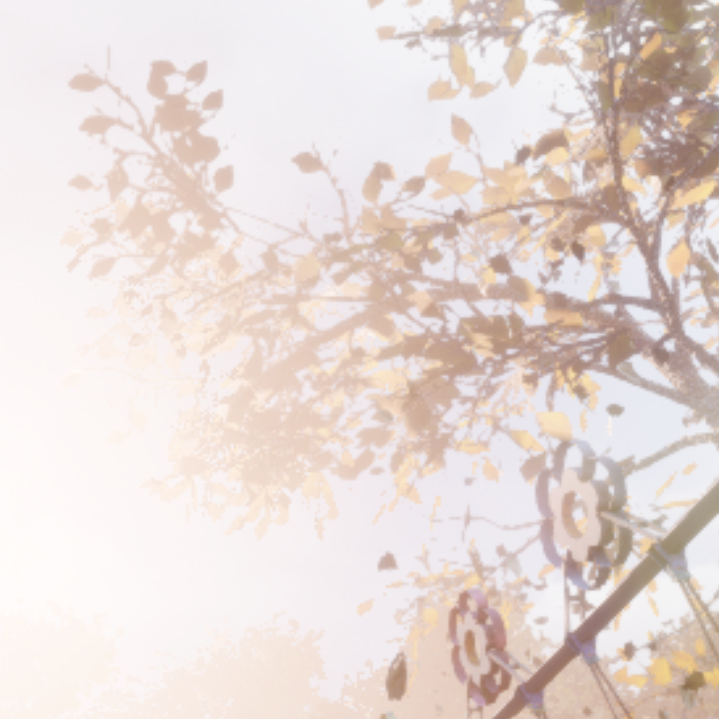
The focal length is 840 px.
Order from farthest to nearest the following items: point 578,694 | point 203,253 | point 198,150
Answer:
point 578,694
point 203,253
point 198,150

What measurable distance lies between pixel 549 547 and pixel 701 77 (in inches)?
753

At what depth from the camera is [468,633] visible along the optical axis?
8.37m

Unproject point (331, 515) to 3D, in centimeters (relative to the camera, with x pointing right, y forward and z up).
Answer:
(-97, 3004, -585)

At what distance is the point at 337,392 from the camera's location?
2569 centimetres

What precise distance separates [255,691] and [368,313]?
5942cm

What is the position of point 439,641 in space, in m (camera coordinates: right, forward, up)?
(5.71, 56.94, -20.29)

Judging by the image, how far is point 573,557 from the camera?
6498 millimetres

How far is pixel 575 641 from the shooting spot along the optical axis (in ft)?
21.1

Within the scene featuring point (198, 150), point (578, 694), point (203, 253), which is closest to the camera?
point (198, 150)

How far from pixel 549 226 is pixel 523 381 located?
3762mm

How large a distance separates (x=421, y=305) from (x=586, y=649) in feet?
36.3

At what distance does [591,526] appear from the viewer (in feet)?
20.6

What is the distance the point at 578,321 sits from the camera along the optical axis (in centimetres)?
1745

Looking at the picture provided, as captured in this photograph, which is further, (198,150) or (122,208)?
(122,208)

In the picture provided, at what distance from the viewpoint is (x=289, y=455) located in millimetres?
27697

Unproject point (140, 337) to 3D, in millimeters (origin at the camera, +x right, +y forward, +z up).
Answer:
(-5472, 21994, 335)

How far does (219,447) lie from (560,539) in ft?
73.9

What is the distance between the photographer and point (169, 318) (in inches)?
873

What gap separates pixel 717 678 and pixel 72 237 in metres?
22.8

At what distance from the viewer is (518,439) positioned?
24.7 meters

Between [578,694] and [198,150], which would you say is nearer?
[198,150]
